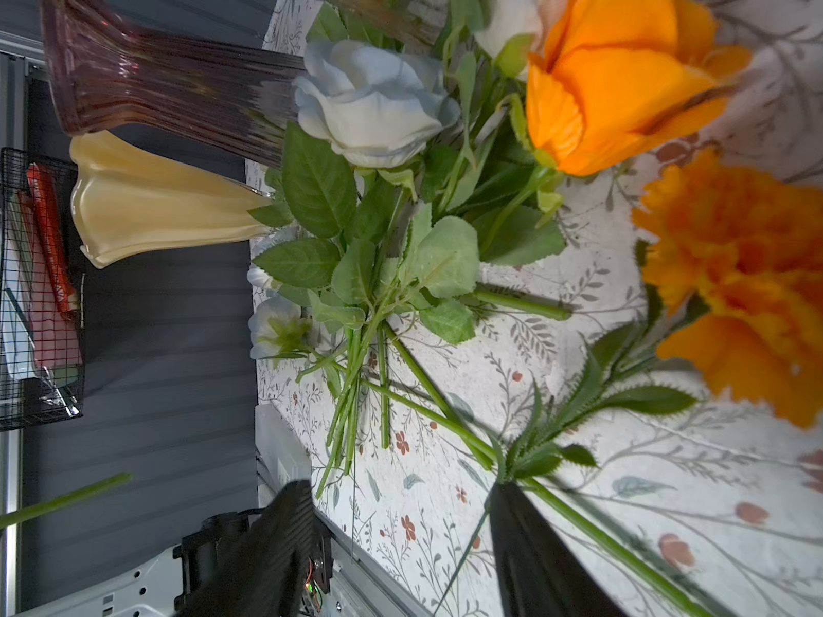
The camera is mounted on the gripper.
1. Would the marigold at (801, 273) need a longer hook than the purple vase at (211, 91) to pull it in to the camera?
No.
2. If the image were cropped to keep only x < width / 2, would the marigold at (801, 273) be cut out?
Yes.
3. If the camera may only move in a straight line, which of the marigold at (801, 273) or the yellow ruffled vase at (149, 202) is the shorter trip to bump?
The marigold.
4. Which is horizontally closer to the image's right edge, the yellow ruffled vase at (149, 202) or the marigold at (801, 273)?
The marigold.
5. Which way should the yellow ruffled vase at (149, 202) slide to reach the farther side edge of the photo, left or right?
Right.
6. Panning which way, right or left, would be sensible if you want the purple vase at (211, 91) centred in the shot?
Left.
